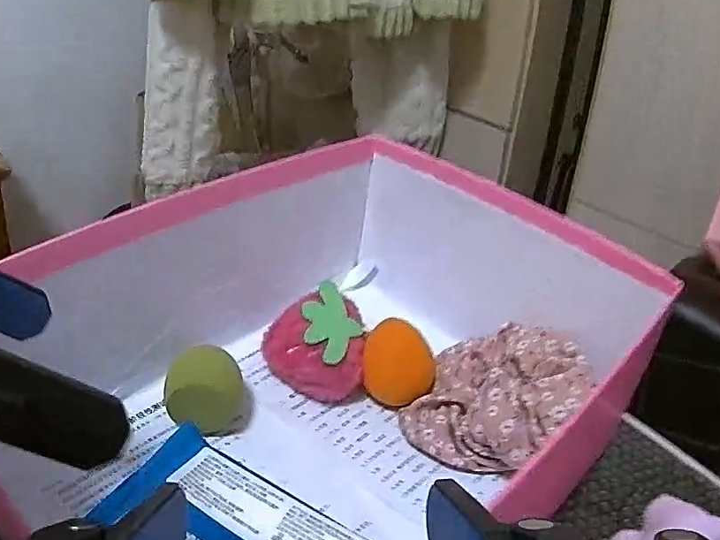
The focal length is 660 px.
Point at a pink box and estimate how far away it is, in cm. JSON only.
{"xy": [606, 391], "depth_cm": 22.6}
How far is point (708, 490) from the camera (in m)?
0.321
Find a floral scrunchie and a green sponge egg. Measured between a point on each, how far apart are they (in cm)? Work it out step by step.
Floral scrunchie: at (496, 395), depth: about 29.9 cm
Green sponge egg: at (204, 391), depth: about 31.9 cm
Difference in the image plane: about 13.8 cm
Depth difference = 31.9 - 29.9 = 2.0 cm
Straight-line distance = sqrt(difference in the image plane^2 + depth difference^2) = sqrt(13.8^2 + 2.0^2) = 13.9 cm
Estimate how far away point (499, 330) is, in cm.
34.2
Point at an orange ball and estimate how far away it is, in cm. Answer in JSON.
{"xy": [398, 362], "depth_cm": 33.8}
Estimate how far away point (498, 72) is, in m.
1.080
